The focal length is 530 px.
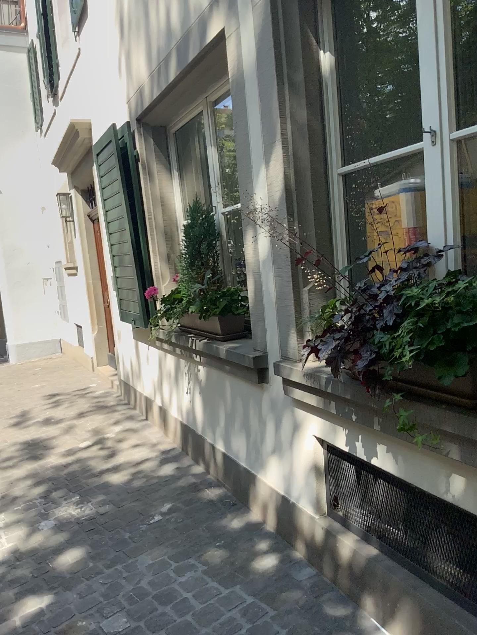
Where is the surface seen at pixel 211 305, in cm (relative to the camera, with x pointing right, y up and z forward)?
(-16, 6, 305)

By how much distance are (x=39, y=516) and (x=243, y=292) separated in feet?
5.78

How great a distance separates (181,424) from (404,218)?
2.17 metres

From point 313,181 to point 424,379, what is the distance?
38.6 inches

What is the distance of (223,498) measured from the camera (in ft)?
9.85

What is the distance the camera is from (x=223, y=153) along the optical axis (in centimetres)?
309

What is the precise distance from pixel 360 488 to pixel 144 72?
2905 mm

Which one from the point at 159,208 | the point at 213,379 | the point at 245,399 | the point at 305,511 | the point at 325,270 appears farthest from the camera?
the point at 159,208

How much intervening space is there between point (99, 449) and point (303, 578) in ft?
7.37

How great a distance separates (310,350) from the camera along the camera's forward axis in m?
1.67

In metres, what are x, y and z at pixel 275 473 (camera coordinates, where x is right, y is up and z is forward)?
(0.17, -0.76, 2.54)

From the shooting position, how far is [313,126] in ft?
6.96

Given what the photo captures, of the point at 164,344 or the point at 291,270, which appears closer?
the point at 291,270

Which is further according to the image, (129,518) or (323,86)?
(129,518)

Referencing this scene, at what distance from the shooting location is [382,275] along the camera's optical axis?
1.72 meters

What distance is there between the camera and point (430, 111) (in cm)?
165

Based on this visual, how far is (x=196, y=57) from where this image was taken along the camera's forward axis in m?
2.78

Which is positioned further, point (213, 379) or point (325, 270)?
point (213, 379)

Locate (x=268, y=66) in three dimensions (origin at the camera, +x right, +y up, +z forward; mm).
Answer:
(115, 996, 2121)

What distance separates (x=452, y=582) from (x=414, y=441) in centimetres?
48

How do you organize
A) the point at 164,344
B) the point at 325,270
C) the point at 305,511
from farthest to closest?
the point at 164,344, the point at 305,511, the point at 325,270

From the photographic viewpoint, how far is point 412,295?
4.86 ft

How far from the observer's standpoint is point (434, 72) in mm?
1634
